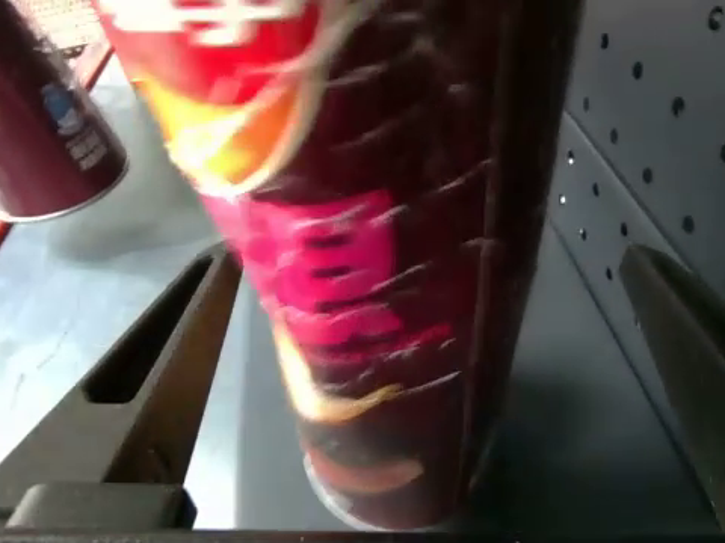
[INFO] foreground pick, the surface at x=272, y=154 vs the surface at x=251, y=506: surface at x=272, y=154
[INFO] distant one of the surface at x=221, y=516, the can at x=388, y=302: surface at x=221, y=516
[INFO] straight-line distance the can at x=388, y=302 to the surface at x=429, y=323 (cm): 0.9
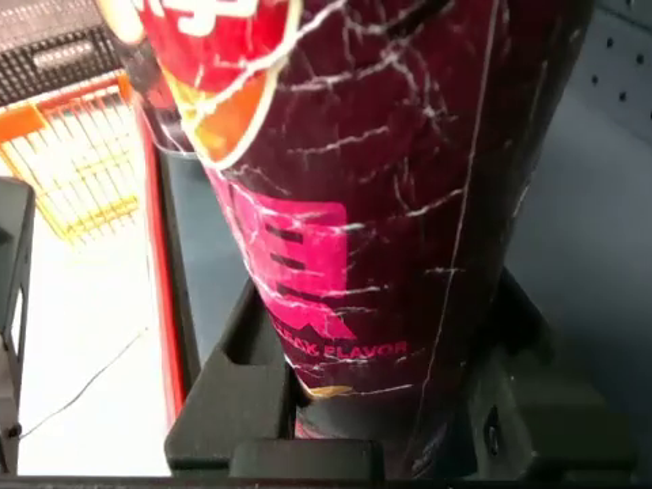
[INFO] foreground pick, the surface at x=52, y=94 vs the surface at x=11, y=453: surface at x=11, y=453
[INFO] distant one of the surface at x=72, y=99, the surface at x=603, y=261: surface at x=72, y=99
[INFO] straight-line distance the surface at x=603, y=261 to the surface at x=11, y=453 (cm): 42.1
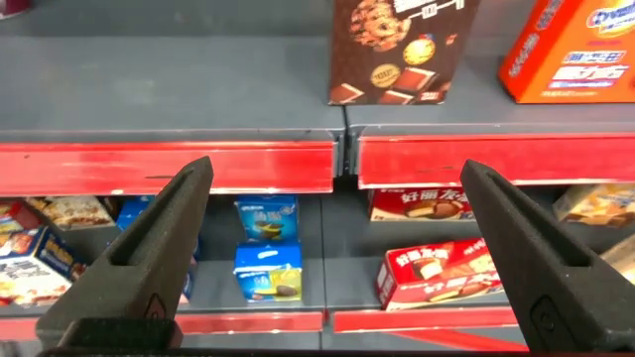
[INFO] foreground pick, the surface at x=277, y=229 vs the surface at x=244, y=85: surface at x=244, y=85
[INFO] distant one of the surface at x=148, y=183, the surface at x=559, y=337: surface at x=148, y=183
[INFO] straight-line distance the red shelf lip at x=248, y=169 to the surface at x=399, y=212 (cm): 42.5
